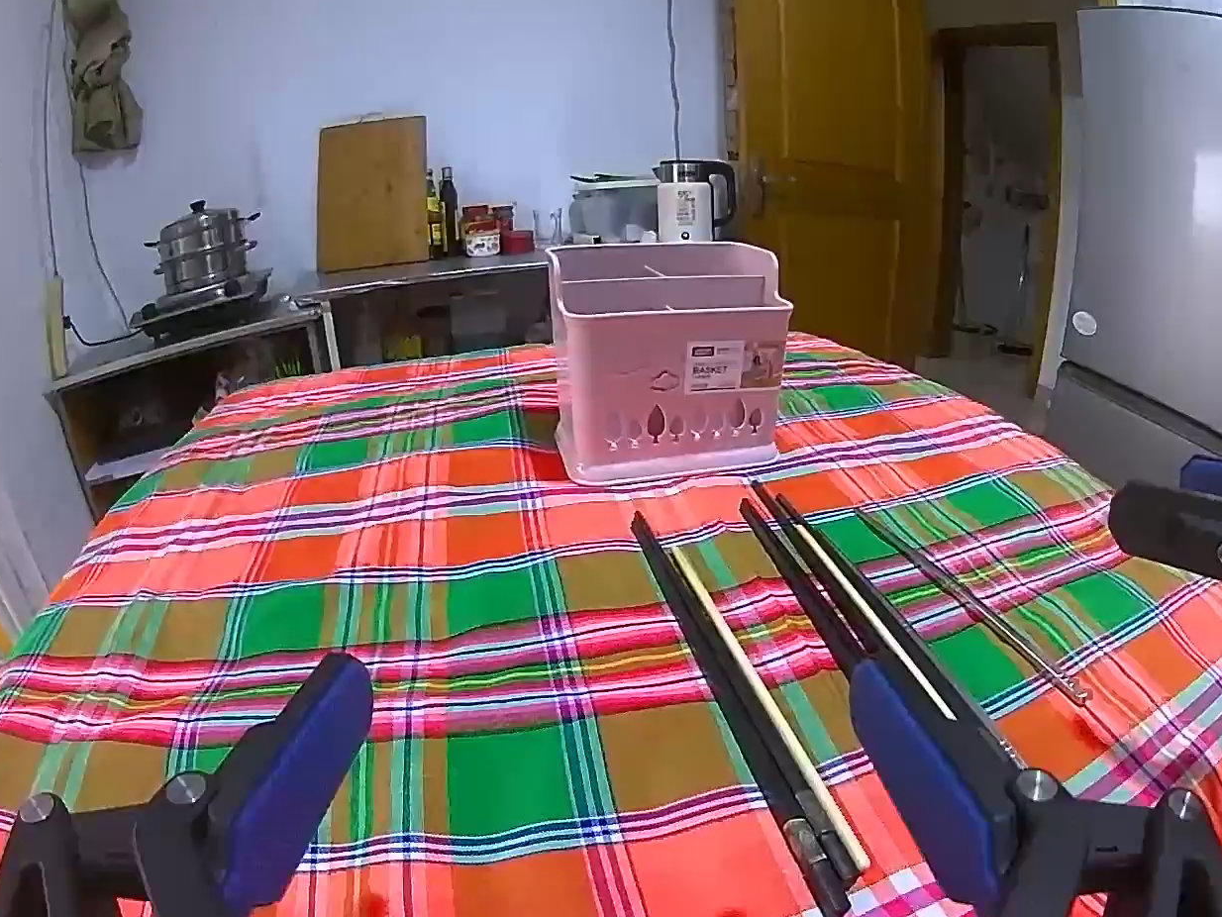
How wide should I open the fingers to get around the pink utensil basket? Roughly is fine. -> 145 mm
Which of the pink utensil basket and the black chopstick at (776, 786) is at the front, depth-wise? -> the black chopstick
